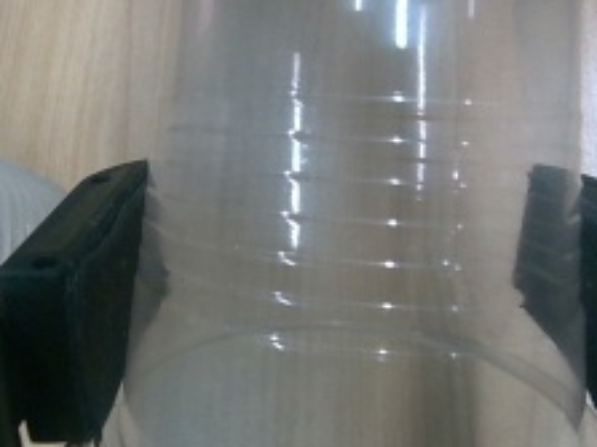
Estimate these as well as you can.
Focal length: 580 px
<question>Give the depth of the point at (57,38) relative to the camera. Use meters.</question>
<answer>approximately 0.216 meters</answer>
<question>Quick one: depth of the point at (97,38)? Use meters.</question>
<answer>approximately 0.211 meters</answer>
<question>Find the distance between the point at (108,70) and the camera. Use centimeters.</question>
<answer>approximately 20.7 centimeters</answer>
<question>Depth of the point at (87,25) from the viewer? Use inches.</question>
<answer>approximately 8.4 inches</answer>
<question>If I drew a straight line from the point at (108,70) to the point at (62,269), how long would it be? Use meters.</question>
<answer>approximately 0.153 meters</answer>
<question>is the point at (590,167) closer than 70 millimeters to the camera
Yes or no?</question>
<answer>no</answer>
